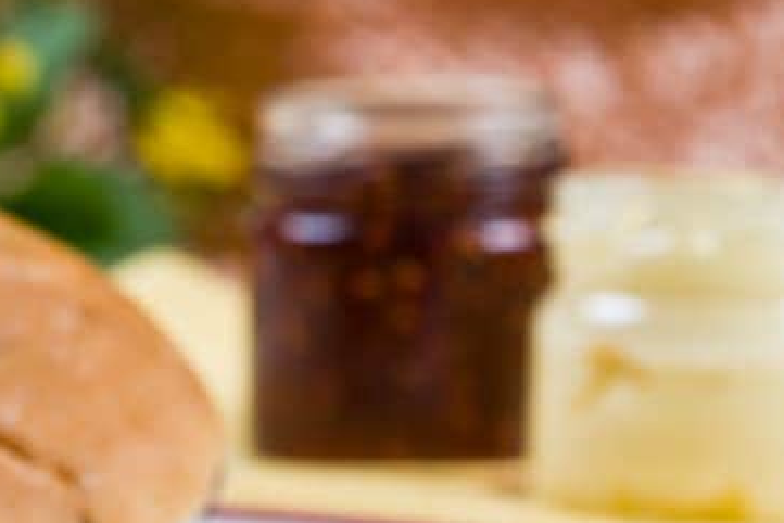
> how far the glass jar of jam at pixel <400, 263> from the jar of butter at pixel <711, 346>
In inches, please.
2.2
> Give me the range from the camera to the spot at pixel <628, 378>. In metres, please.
0.548
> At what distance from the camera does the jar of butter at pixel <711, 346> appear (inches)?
21.5
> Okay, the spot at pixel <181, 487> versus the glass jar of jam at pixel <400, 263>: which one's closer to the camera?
spot at pixel <181, 487>
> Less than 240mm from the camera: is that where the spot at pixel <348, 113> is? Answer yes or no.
no
